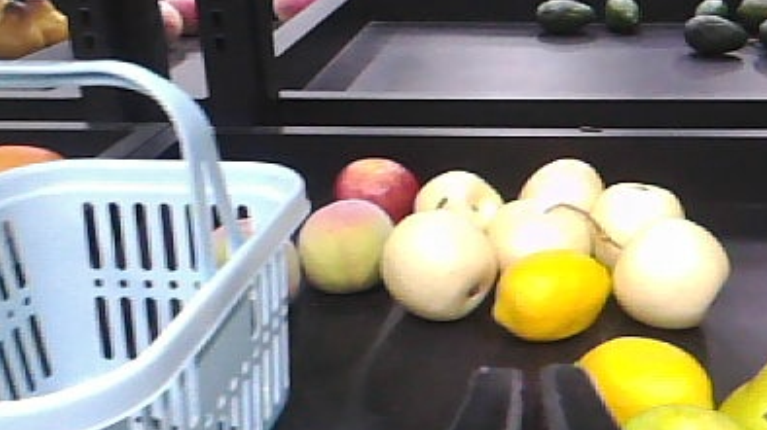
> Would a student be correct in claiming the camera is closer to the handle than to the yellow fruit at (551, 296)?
Yes
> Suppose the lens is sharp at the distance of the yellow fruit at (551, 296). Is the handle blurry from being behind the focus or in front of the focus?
In front of the focus
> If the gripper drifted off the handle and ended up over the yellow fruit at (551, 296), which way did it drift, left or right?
Right
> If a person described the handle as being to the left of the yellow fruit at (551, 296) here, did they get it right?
Yes
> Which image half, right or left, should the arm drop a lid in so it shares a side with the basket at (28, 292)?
Left
